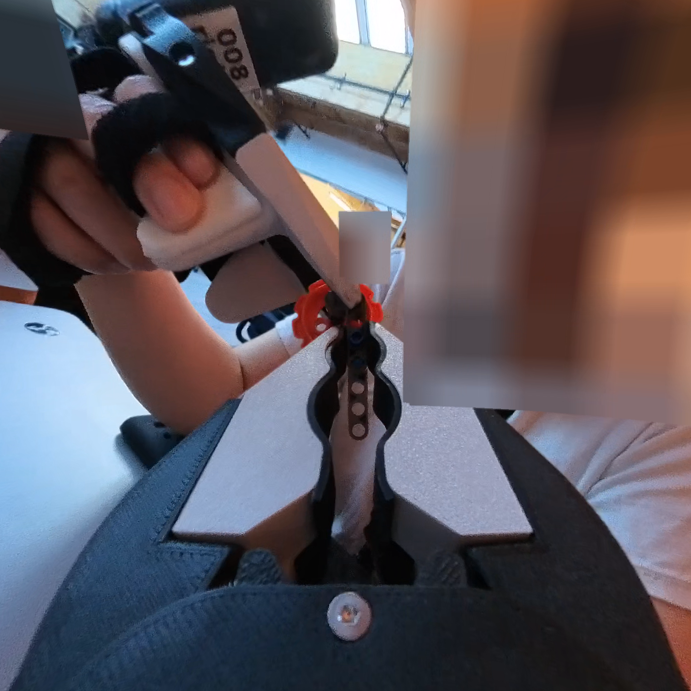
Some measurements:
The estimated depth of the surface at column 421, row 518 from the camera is 2.5 inches.
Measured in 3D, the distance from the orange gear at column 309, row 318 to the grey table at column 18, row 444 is 12.3 inches.
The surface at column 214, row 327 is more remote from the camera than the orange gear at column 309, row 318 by 108.7 inches.
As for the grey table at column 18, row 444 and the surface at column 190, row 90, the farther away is the grey table at column 18, row 444.
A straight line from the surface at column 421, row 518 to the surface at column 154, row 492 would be 2.0 inches long.
